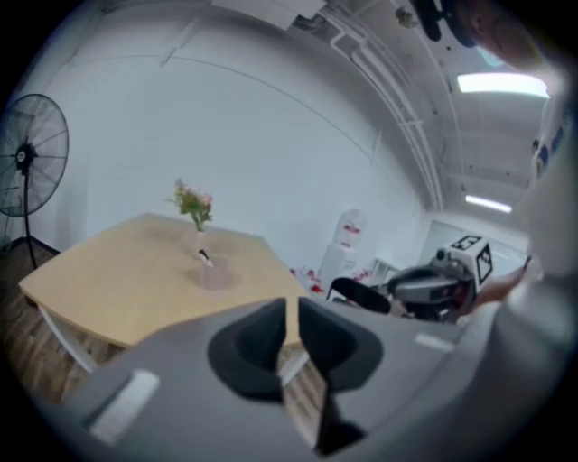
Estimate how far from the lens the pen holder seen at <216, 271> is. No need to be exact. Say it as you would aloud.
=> Thirty-seven centimetres.
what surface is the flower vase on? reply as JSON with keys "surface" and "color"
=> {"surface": "table", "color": "light wood"}
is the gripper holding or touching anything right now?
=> No, it looks empty
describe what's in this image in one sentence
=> A fisheye view past a gripper's dark fingers shows a light wood table with a vase of flowers and a see-through cup with something pen-like in it, with a black fan to the left and a second gripper-like device to the right.
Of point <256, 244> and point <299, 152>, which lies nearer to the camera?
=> Point <256, 244>.
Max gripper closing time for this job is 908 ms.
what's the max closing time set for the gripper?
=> 908 ms
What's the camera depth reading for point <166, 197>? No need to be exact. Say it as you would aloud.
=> Eighty-one centimetres.
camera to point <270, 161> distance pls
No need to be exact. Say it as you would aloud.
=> One hundred twelve centimetres.
